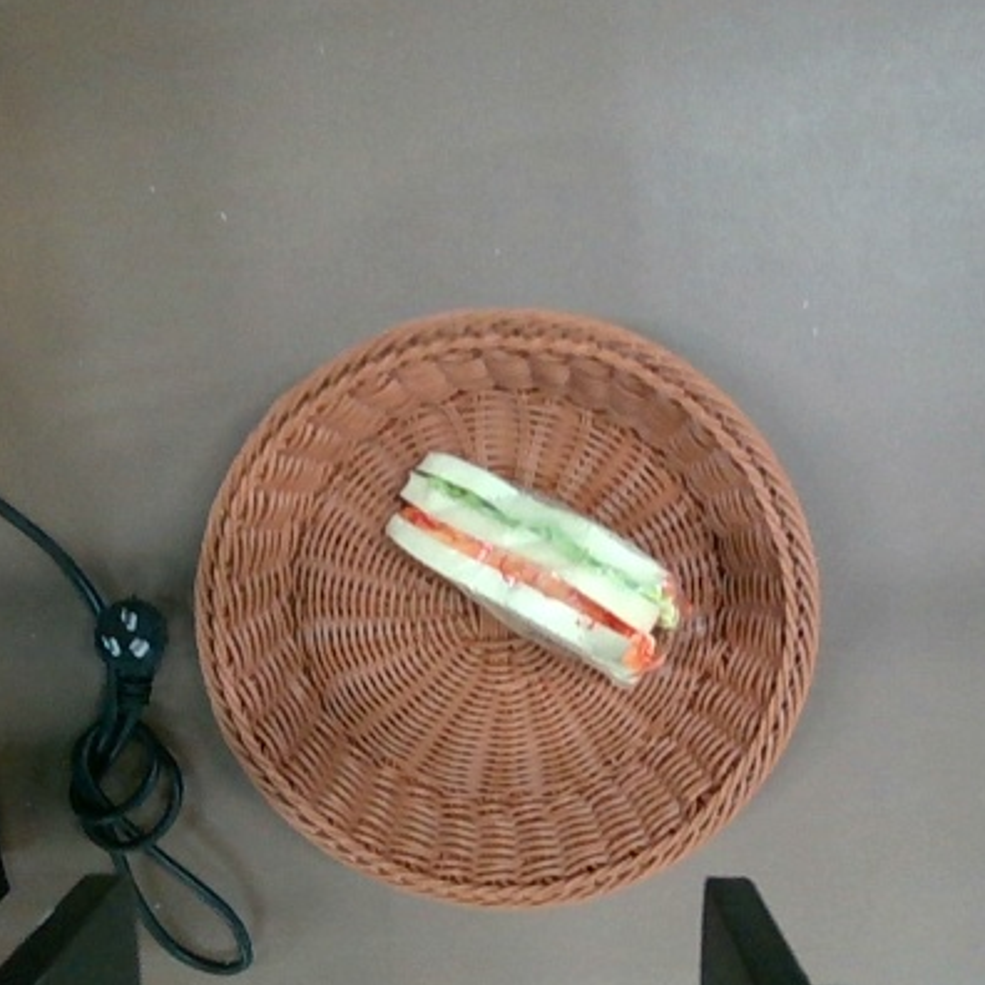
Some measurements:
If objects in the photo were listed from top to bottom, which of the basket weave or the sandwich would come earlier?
the sandwich

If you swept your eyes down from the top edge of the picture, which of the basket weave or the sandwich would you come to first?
the sandwich

